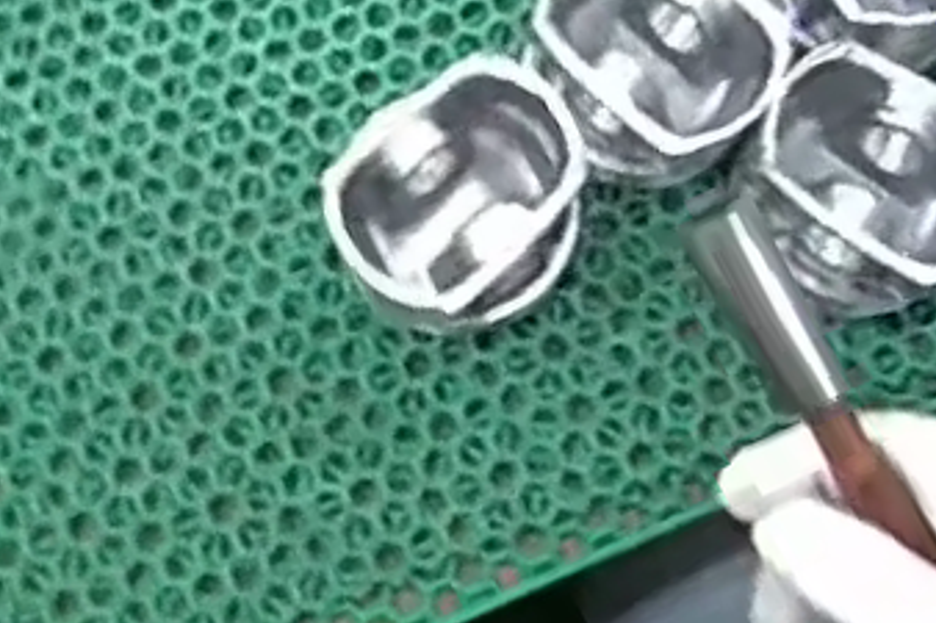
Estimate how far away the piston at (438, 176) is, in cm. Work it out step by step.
Endpoints: (478, 54), (478, 331)
Actual size: about 8.3 cm
Size in the image = 331 - 54 = 277 px
Focal length: about 1540 px
Distance = focal length * actual size / size in the image = 1540 * 8.3 / 277 = 46.1 cm
